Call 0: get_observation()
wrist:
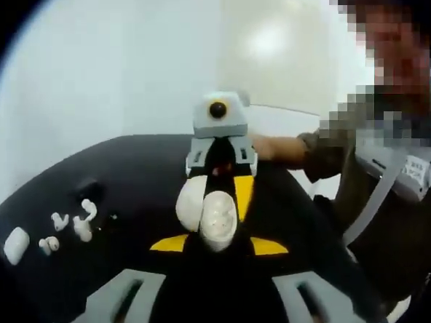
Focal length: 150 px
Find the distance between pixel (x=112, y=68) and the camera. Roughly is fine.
Approximately 514 millimetres
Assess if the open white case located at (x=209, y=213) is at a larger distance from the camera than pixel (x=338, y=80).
No
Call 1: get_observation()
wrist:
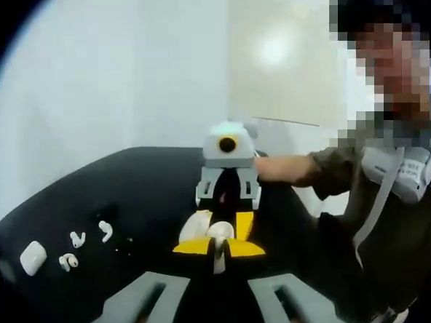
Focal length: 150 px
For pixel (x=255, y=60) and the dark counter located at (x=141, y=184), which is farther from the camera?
Pixel (x=255, y=60)
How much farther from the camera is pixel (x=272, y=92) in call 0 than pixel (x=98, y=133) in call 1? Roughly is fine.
111 millimetres
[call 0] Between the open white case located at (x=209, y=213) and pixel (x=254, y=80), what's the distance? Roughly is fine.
Approximately 638 millimetres
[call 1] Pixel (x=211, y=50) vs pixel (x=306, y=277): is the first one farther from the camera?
Yes
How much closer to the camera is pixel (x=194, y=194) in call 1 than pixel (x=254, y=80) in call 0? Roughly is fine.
307 millimetres
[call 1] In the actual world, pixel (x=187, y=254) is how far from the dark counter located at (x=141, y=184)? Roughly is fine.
Approximately 281 millimetres
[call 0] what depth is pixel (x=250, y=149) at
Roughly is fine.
Approximately 199 millimetres
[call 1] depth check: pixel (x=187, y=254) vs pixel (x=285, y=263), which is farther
Pixel (x=285, y=263)
